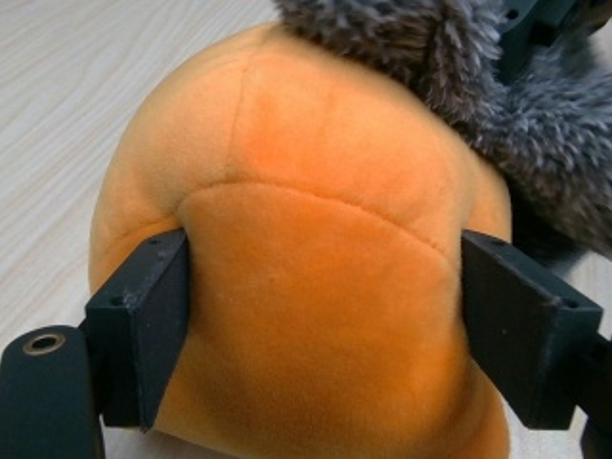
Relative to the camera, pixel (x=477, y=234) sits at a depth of 4in.
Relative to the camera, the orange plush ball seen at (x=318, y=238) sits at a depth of 3in.
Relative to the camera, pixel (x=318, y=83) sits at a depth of 4in.
